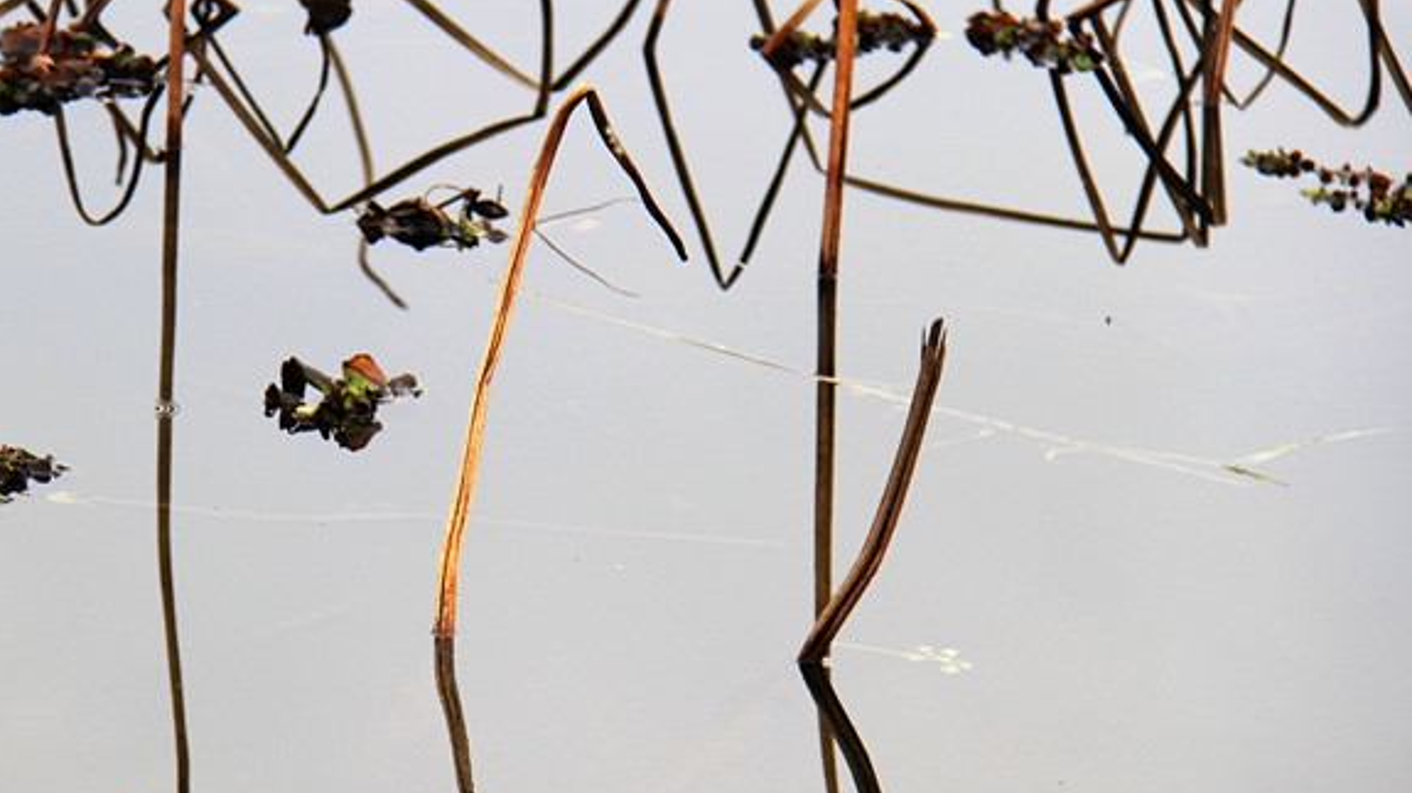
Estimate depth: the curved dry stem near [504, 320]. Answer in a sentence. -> The curved dry stem near [504, 320] appears at a camera distance of 1.396 metres.
